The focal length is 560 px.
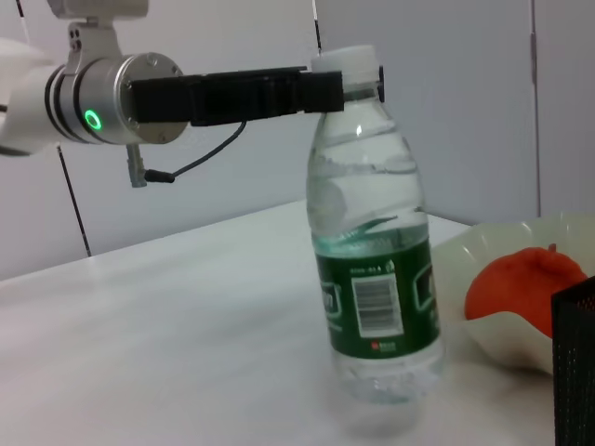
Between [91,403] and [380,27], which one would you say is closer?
[91,403]

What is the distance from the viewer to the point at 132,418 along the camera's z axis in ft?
1.305

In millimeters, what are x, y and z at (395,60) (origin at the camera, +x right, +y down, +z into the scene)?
(116, -207, 714)

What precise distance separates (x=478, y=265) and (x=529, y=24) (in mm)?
236

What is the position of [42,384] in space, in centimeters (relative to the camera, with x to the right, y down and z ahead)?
(-21.3, 13.0, 46.4)

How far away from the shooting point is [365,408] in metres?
0.369

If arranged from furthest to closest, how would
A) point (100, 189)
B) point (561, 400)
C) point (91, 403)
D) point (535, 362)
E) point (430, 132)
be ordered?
point (100, 189), point (430, 132), point (91, 403), point (535, 362), point (561, 400)

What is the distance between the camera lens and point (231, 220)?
858 mm

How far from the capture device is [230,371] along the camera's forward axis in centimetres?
43.8

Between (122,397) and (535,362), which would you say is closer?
(535,362)

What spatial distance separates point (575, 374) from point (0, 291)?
671 millimetres

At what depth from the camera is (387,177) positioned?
0.283 metres

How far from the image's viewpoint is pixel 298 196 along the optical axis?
914mm

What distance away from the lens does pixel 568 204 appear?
543 mm

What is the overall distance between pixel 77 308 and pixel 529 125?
0.503 m

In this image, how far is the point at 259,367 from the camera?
43.6 centimetres

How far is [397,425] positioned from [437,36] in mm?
452

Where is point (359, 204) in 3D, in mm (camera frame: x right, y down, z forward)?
(28, -10, 285)

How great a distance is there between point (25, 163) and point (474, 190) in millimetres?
577

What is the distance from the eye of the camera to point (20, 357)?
0.518 m

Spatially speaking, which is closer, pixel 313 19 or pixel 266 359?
pixel 266 359

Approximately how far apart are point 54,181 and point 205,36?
290mm

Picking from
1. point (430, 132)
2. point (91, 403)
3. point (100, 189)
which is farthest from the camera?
point (100, 189)
